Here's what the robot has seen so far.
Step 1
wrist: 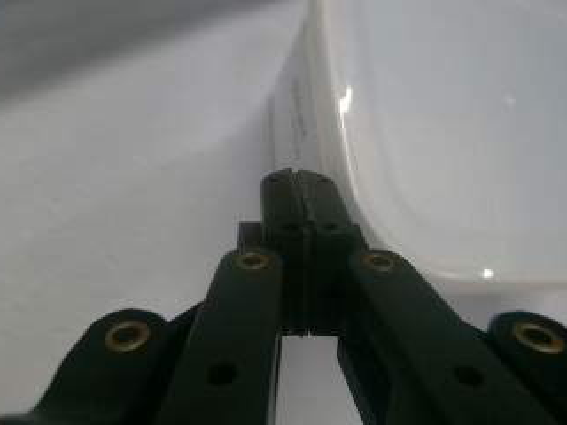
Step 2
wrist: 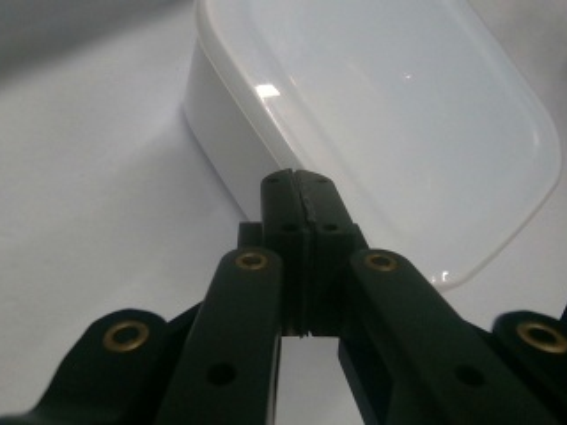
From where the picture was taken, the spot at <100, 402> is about 48 mm away.
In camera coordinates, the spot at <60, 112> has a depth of 146 mm.
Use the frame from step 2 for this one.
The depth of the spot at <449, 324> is 61 mm.
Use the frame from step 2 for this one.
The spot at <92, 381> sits 51 mm from the camera.
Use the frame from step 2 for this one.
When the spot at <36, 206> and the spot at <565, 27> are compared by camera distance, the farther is the spot at <565, 27>.
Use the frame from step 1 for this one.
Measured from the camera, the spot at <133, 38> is 157 mm away.
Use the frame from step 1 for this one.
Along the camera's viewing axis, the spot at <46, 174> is 129 mm out.
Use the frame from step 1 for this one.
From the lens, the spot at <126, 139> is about 143 mm away.
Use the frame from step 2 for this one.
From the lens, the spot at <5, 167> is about 133 mm away.
